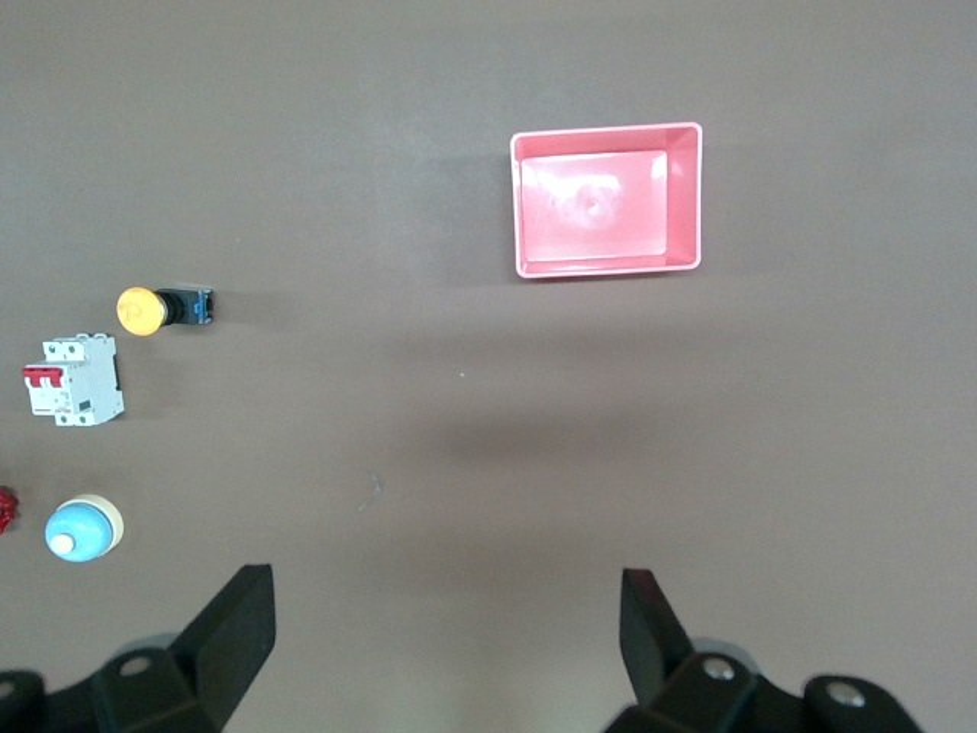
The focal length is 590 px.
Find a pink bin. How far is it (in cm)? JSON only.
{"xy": [605, 197], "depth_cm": 51.5}
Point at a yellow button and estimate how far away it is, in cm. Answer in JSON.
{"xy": [141, 309], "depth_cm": 47.1}
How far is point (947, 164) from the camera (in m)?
0.51
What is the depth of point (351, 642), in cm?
61.9
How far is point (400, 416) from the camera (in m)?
0.57
